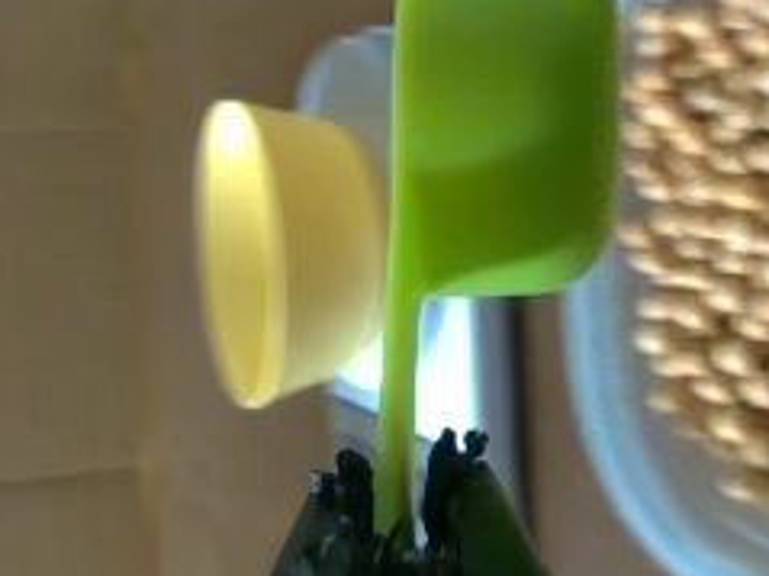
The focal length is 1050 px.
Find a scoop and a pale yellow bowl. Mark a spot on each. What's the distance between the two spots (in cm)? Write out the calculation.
Scoop: at (503, 17), depth ≈ 10.8 cm
Pale yellow bowl: at (291, 178), depth ≈ 36.2 cm
Offset in the image plane ≈ 4.5 cm
Depth offset = 36.2 - 10.8 = 25.4 cm
Total distance = √(offset in the image plane² + depth offset²) = √(4.5² + 25.4²) = 25.8 cm
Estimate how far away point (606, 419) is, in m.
0.19
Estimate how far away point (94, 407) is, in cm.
113.1
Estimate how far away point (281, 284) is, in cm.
35.2
